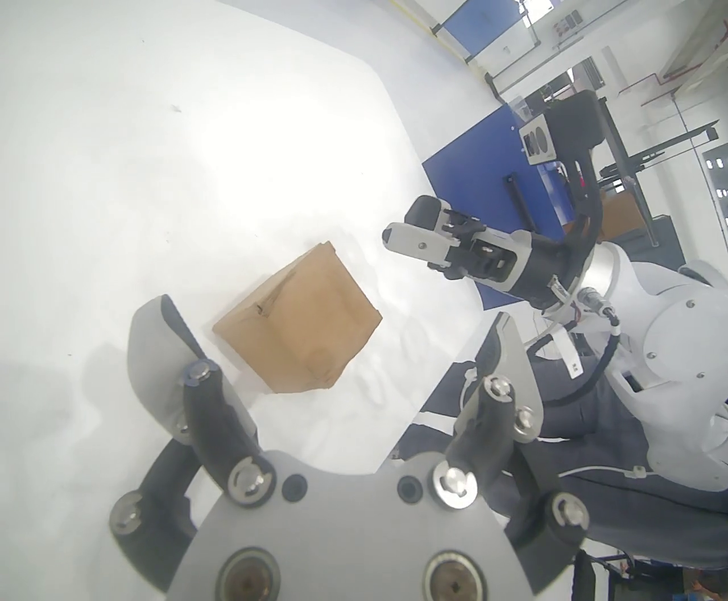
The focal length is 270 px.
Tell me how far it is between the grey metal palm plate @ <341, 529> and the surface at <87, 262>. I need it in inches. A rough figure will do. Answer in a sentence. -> Going straight from the grey metal palm plate @ <341, 529> to the surface at <87, 262> covers 9 inches.
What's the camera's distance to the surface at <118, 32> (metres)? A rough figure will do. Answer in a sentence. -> The estimated depth of the surface at <118, 32> from the camera is 0.22 metres.
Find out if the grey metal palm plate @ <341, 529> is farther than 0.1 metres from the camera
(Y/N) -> N
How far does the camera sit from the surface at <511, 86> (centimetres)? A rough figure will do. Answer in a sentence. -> The surface at <511, 86> has a depth from the camera of 482 centimetres.
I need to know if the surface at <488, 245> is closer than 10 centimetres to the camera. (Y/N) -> N
